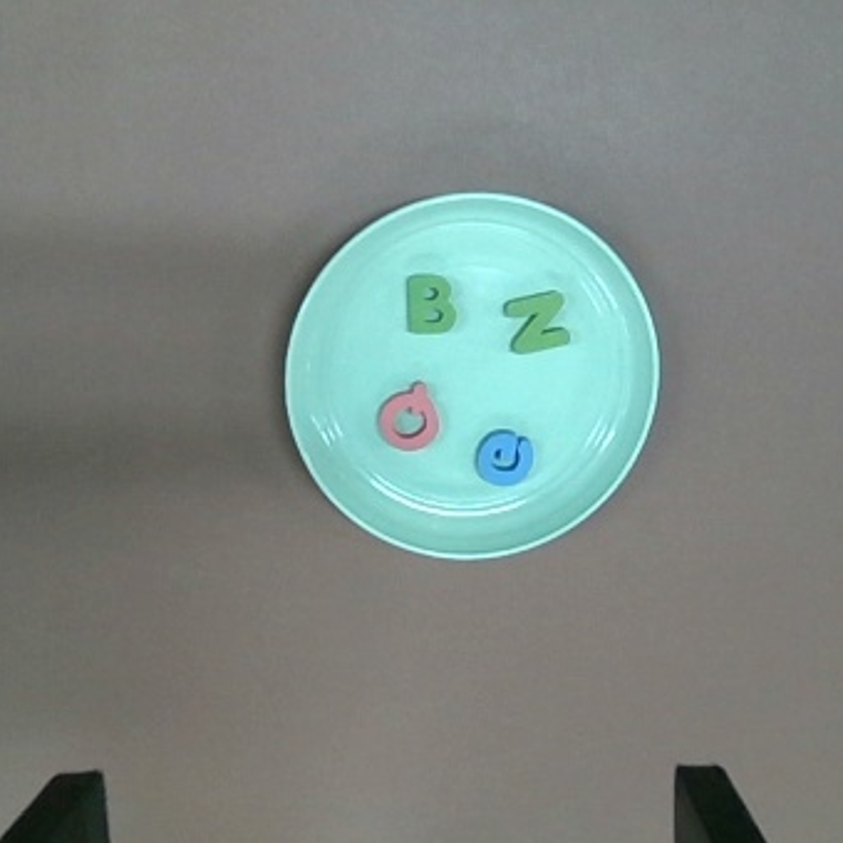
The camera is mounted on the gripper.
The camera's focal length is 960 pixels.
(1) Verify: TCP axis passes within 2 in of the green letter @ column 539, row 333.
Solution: No
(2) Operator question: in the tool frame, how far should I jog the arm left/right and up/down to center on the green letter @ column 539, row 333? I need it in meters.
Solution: 0.060 m right, 0.073 m up
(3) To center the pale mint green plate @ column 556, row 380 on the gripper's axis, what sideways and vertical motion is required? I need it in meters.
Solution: 0.071 m right, 0.047 m up
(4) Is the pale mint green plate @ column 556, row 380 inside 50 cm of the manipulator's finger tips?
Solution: Yes
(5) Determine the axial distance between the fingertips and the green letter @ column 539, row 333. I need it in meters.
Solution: 0.367 m
